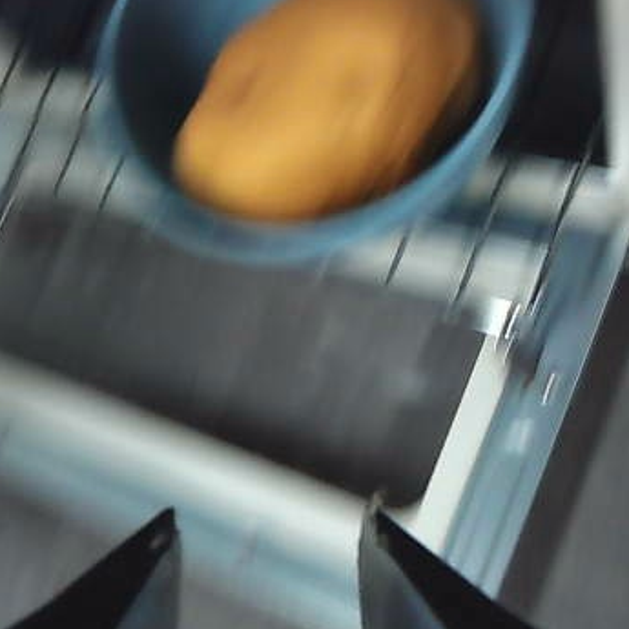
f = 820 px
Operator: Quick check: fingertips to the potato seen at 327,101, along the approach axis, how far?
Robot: roughly 10.5 cm
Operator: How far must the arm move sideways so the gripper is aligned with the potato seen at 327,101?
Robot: 1.4 cm right
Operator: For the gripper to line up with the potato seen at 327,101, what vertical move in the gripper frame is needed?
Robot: 6.1 cm up
